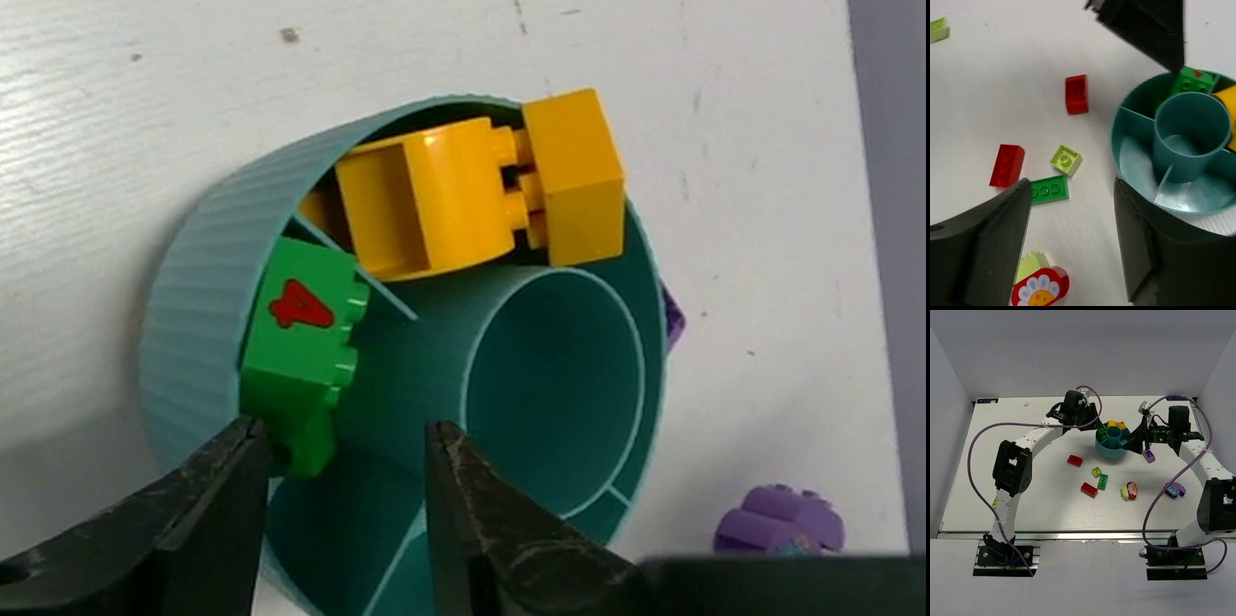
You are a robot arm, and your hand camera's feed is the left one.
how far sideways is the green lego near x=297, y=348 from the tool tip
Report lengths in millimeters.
10 to the left

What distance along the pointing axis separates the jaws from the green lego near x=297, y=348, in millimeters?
23

